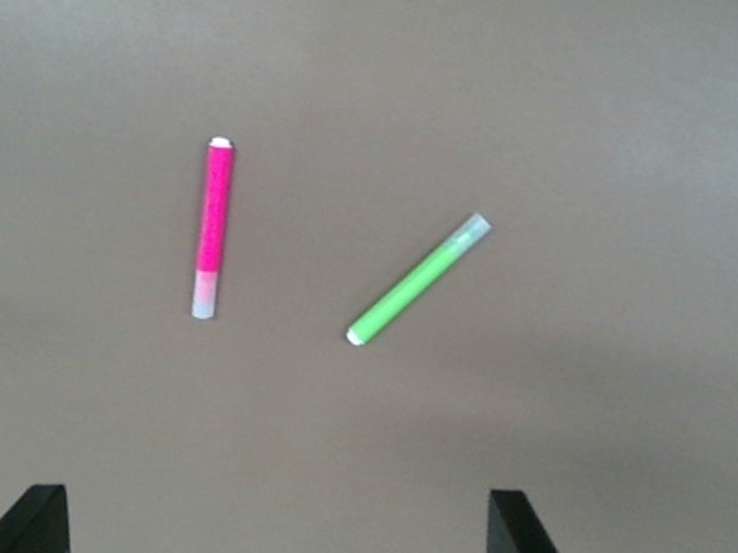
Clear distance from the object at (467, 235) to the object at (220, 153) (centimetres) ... 10.1
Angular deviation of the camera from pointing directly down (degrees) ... 11
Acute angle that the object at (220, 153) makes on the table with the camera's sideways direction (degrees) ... 81
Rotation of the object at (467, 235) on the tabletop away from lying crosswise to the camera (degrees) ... 43
